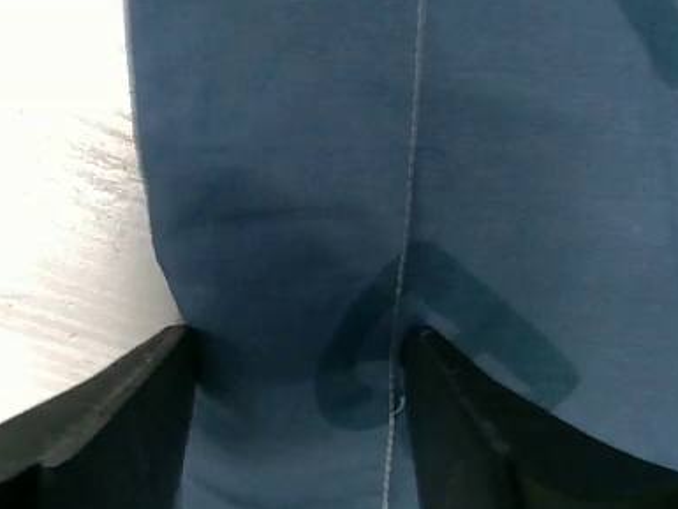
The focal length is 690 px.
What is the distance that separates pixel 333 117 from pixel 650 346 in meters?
0.086

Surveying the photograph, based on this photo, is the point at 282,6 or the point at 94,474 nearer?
the point at 94,474

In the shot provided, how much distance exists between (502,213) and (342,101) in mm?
39

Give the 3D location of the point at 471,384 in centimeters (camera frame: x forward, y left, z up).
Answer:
(10.5, -2.0, -2.0)

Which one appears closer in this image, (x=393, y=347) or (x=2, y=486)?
(x=2, y=486)

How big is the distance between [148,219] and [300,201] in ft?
0.097

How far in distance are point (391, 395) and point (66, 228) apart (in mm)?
77

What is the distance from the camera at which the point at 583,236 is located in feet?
0.458

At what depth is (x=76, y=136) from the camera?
0.411ft

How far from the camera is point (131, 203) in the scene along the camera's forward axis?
0.430 feet

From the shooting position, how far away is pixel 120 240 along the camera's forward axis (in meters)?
0.134

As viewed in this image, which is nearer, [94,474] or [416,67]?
[94,474]

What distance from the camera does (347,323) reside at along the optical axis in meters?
0.145

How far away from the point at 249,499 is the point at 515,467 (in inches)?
3.99

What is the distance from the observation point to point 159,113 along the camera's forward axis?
124 mm

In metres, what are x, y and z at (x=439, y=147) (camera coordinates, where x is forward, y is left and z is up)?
(0.131, -0.019, 0.020)

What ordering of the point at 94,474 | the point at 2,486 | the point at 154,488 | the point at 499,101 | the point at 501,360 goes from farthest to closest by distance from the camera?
the point at 501,360, the point at 499,101, the point at 154,488, the point at 94,474, the point at 2,486

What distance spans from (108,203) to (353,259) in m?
0.049

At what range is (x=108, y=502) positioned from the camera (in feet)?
0.283

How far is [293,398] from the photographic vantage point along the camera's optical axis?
15.0 centimetres

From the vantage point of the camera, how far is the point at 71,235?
13.4 cm

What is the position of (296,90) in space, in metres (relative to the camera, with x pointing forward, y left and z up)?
(0.124, 0.008, 0.029)

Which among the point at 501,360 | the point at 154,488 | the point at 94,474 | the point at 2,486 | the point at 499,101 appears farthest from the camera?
the point at 501,360
